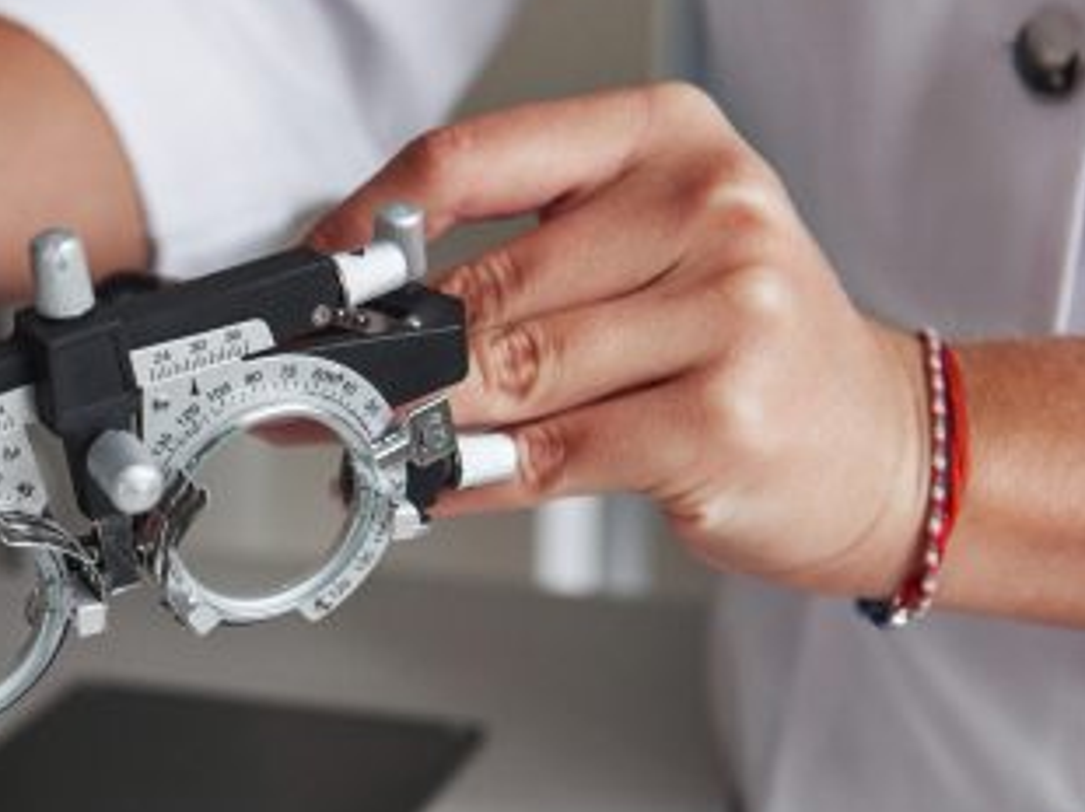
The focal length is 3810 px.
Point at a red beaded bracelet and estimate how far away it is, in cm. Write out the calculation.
Pixel: (932, 488)
Edges: (904, 624), (953, 348)
Apparent span = √((953 − 904)² + (624 − 348)²) = 280 px
Physical span ≈ 5.3 cm
Depth = focal length × physical span ÷ apparent span = 3810 × 5.3 ÷ 280 = 72.1 cm
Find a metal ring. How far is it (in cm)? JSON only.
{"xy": [15, 670], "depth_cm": 66.7}
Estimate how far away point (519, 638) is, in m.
1.072
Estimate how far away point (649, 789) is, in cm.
95.2
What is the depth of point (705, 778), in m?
0.958
